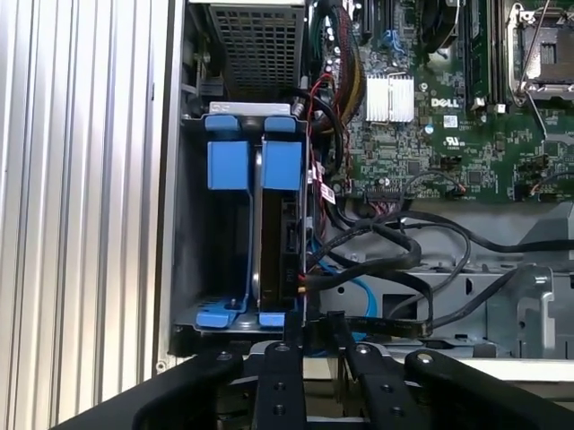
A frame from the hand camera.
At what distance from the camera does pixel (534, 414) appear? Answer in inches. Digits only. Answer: 2.8
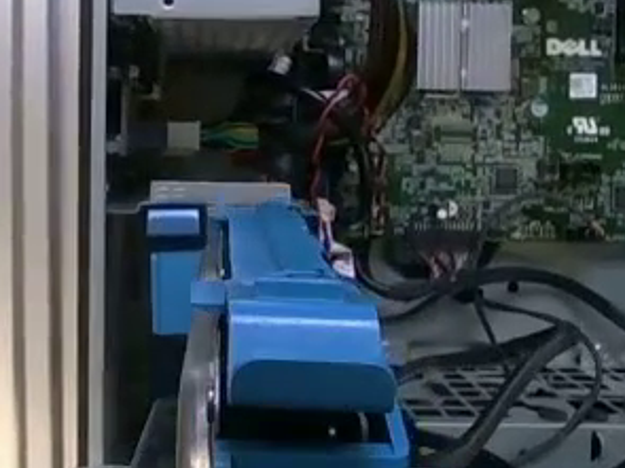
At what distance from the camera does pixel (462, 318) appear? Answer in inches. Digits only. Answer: 17.1
